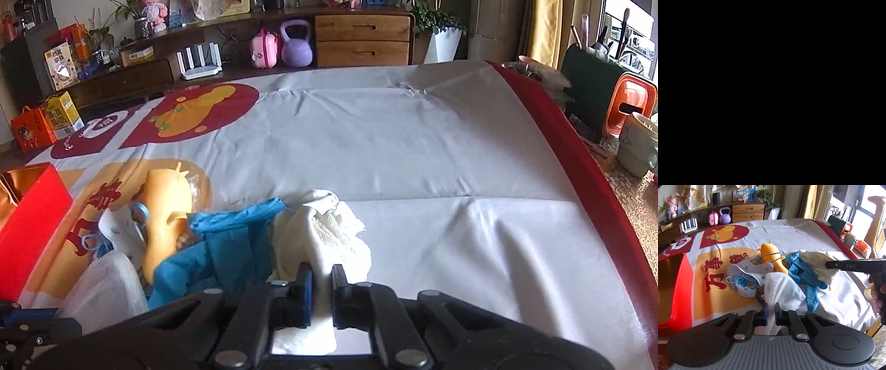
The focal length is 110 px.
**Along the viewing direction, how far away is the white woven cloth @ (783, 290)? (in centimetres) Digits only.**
17.0

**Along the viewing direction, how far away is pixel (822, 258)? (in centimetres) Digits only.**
23.5

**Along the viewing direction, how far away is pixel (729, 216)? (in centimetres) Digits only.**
127.6

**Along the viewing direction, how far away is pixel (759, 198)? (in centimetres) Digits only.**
140.6

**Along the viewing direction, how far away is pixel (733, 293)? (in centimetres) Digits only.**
20.5

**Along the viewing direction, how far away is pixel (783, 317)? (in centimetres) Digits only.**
9.6

